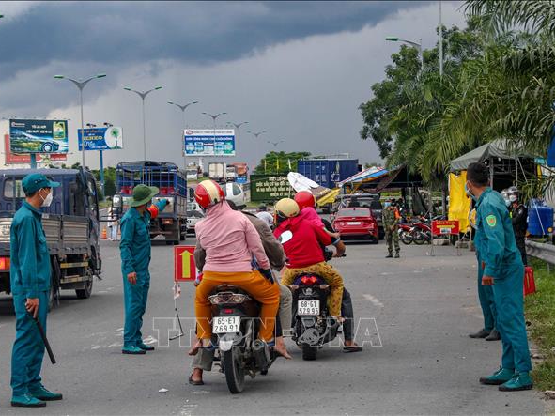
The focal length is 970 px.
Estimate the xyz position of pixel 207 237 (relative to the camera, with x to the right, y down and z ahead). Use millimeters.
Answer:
(-629, 260, 8651)

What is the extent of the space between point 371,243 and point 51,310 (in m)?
25.8

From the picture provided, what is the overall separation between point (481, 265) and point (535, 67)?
5897 mm

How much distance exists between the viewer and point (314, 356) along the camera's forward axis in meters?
10.5

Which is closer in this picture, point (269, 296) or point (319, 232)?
point (269, 296)

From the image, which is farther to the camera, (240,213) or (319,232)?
(319,232)

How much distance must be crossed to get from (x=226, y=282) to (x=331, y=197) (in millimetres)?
50283

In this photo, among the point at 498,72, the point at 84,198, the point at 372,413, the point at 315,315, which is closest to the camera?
the point at 372,413

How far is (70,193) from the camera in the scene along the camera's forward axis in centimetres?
1943

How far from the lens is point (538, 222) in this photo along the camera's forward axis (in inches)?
999

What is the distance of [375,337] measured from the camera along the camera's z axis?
40.2 ft

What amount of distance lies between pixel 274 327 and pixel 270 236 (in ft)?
2.79

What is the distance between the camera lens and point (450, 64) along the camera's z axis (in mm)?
43890

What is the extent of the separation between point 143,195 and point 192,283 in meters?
10.9

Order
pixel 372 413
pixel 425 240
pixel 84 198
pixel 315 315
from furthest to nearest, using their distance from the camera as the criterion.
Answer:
1. pixel 425 240
2. pixel 84 198
3. pixel 315 315
4. pixel 372 413

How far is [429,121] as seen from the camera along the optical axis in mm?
37058

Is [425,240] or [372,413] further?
[425,240]

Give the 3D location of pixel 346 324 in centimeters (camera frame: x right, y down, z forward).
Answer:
(79, 132, 1101)

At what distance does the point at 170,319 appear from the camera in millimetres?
14875

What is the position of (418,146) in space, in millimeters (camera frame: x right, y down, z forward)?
(6253, -2710, 43094)

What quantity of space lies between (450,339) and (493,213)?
12.4ft

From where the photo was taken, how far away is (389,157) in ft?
160

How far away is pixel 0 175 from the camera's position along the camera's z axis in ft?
62.6
